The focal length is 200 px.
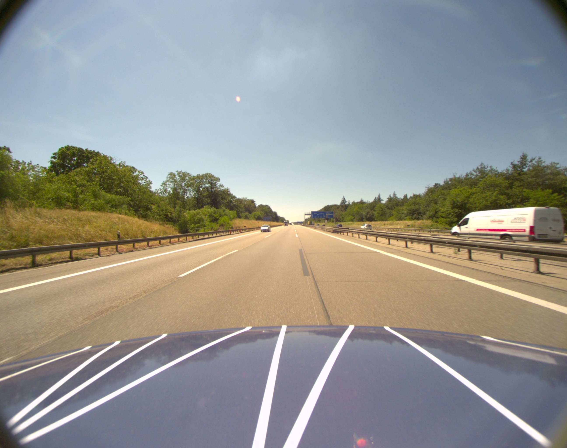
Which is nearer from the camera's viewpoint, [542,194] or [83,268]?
[83,268]

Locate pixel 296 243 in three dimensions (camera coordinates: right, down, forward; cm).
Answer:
(98, 146, 1720)

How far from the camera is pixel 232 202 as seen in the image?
73061 millimetres

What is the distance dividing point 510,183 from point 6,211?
6706 cm

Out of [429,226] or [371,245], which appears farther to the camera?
[429,226]

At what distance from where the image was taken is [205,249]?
1359 centimetres

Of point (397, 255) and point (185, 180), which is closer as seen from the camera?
point (397, 255)

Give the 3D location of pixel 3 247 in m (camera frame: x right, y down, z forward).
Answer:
(-12.12, 0.92, 8.58)

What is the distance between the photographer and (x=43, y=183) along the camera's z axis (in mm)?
13845

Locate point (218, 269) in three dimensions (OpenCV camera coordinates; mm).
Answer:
(-2466, 1602, 7449)

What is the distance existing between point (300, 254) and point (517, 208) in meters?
48.4

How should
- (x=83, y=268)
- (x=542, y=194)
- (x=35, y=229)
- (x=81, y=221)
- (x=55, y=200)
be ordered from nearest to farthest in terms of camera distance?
(x=83, y=268) → (x=35, y=229) → (x=81, y=221) → (x=55, y=200) → (x=542, y=194)

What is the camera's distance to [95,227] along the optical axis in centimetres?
1417

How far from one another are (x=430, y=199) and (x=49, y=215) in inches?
2939

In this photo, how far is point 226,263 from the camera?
28.1 feet

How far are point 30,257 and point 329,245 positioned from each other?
15.3m

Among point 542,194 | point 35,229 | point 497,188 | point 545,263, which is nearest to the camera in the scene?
point 545,263

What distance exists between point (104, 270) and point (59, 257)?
4.49m

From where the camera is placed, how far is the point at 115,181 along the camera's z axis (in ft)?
87.2

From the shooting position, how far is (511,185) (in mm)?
42196

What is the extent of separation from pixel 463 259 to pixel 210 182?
2905 inches

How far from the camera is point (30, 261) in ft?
29.2

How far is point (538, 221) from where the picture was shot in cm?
1241
